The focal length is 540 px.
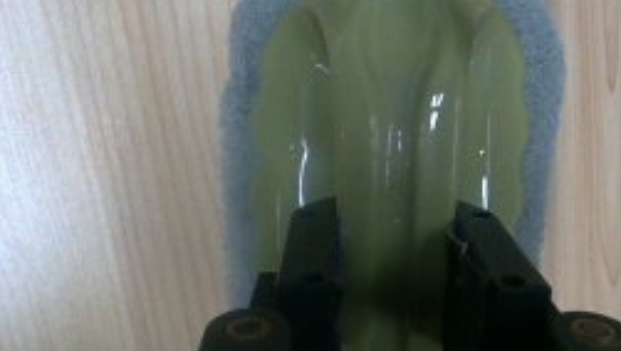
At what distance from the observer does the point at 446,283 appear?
0.09 meters

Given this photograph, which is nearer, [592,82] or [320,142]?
[320,142]

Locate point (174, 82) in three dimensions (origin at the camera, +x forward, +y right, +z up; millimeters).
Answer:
(200, -49, 33)

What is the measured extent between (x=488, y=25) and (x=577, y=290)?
207mm

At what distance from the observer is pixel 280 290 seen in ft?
0.25

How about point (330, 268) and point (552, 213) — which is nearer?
point (330, 268)

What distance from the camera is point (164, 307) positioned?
0.21 meters

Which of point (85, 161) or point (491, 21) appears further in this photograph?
point (85, 161)

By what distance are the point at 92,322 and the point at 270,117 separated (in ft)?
0.44

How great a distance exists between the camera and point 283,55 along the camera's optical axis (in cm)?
10.4

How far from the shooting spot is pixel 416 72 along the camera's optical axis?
9.5 centimetres

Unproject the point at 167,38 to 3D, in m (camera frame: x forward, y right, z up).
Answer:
(0.198, -0.051, 0.048)

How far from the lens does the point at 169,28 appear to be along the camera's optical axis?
0.20 m

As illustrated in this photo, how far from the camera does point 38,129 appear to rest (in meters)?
0.19

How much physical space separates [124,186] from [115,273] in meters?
0.03

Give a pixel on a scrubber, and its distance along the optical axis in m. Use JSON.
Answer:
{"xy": [394, 75], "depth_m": 0.094}

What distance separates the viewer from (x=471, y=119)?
10.3 centimetres
